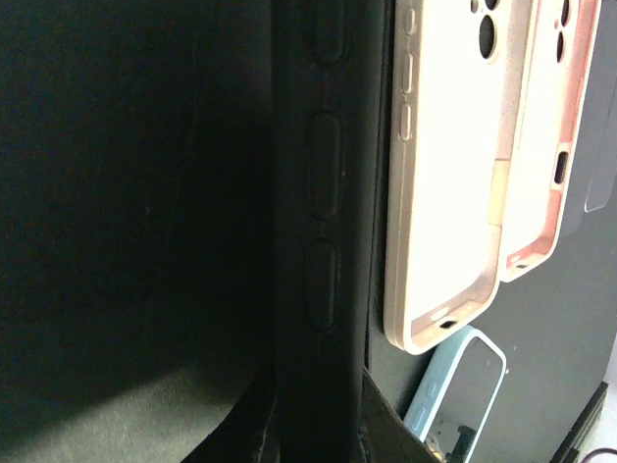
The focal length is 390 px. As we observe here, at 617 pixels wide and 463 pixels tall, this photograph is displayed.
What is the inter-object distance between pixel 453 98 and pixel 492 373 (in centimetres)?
15.5

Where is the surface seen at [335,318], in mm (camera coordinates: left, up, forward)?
(-4, -12, 52)

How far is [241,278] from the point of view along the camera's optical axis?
0.321ft

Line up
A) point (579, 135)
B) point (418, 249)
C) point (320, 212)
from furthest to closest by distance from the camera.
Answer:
1. point (579, 135)
2. point (418, 249)
3. point (320, 212)

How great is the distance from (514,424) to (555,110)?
25.6 centimetres

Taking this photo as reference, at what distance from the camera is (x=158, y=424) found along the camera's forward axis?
91 millimetres

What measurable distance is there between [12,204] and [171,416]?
2.33 inches

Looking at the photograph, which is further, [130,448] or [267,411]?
[130,448]

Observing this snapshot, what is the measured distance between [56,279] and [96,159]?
0.023m

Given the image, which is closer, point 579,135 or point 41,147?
point 41,147

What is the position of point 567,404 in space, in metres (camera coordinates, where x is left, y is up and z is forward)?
(-0.318, -0.213, 0.464)

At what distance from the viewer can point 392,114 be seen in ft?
0.396

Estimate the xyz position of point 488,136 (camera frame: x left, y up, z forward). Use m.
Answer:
(-0.075, 0.039, 0.160)

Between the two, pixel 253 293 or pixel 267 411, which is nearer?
pixel 267 411

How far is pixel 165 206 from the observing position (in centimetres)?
8.1

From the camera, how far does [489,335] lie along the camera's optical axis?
0.229 m

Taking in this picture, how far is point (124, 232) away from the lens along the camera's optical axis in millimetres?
76

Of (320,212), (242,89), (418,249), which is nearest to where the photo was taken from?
(320,212)

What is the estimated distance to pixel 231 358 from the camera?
0.101m

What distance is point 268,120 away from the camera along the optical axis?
93mm

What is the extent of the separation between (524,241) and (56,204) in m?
0.226

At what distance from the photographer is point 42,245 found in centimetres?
6.8

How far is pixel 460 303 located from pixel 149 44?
158mm
